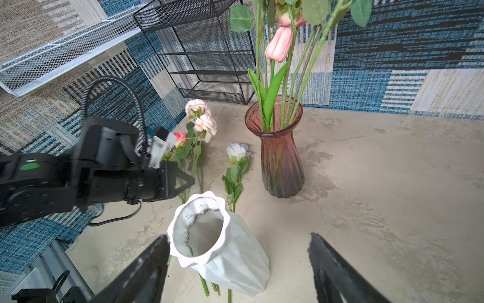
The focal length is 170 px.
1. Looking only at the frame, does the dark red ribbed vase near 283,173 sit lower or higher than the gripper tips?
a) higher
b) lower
a) higher
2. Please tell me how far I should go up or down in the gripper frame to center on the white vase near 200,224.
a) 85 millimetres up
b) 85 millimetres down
b) 85 millimetres down
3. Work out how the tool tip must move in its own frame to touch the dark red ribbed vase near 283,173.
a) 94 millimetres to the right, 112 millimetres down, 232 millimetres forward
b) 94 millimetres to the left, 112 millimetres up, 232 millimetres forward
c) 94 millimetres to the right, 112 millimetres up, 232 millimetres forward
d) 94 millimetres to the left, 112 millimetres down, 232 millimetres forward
a) 94 millimetres to the right, 112 millimetres down, 232 millimetres forward
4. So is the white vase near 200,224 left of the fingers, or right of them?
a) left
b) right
a) left
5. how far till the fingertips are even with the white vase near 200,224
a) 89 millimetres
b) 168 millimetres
a) 89 millimetres
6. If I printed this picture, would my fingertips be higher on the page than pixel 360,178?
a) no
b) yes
a) no
